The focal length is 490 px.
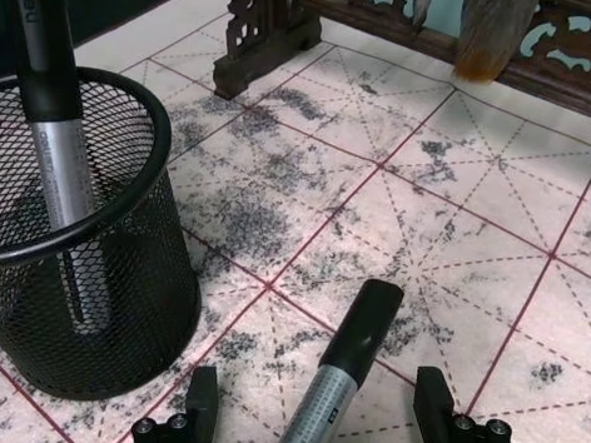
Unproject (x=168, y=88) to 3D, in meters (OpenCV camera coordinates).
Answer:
(-0.086, -0.090, 0.334)

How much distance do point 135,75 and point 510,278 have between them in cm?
27.3

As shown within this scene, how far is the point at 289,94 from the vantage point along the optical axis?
0.330 m

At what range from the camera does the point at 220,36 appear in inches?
14.92

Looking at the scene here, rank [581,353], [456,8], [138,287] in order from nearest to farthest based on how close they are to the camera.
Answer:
[138,287]
[581,353]
[456,8]

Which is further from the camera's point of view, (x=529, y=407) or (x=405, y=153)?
(x=405, y=153)

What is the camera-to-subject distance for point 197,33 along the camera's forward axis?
0.382m

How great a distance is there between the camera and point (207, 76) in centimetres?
34.3

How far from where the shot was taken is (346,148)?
29.3 cm

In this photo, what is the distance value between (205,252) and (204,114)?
11.2 cm

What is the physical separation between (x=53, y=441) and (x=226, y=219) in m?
0.124

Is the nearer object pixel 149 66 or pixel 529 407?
pixel 529 407

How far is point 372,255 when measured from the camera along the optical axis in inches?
9.46

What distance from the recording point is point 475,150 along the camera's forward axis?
0.958 feet

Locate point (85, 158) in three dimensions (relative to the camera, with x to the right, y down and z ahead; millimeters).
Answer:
(-72, -22, 170)

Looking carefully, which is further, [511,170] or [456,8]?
[456,8]

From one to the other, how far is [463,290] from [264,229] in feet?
0.329

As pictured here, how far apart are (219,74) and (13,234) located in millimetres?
158

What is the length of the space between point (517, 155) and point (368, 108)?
95mm

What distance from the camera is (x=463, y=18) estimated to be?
0.223 metres

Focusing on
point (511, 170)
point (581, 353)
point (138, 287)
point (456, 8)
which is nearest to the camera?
point (138, 287)

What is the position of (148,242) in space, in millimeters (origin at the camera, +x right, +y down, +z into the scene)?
(-49, 7, 164)

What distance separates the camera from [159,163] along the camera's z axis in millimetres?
147
